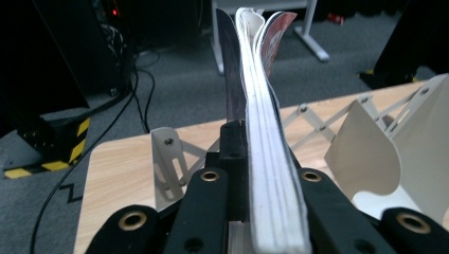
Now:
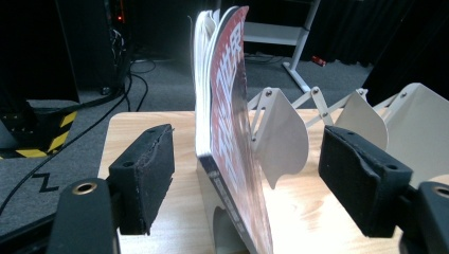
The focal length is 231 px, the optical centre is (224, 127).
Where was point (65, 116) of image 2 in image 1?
[79, 125]
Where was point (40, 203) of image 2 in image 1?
[70, 214]
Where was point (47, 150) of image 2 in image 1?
[68, 161]
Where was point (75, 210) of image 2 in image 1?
on the gripper
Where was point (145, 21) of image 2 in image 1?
[141, 11]
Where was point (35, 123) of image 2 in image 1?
[53, 136]
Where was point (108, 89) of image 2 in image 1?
[115, 90]
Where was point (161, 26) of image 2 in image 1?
[158, 13]
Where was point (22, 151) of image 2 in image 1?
[47, 165]
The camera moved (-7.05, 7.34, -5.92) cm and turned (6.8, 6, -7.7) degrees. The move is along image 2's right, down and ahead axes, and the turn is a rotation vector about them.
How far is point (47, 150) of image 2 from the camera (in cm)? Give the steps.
Match in image 1: (68, 161)
Lens distortion: small
Without the rotation = (68, 161) rotated by (-6.8, -6, 7.7) degrees = (21, 168)
Disparity in x = 21 − 47 = -26 px
Pixels from centre = 21 − 224 = -203 px
Depth = (focal length × move right − pixels from centre × move ahead) ÷ disparity = (231 × (-7.05) − (-203) × (-5.92)) ÷ (-26) = (-1628.55 − 1201.76) ÷ (-26) = -2830.31 ÷ (-26) = 108.9 cm
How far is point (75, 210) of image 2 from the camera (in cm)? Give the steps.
Match in image 1: it moves with the camera, so can't triangulate
Depth by eye ≈ 5.6 cm
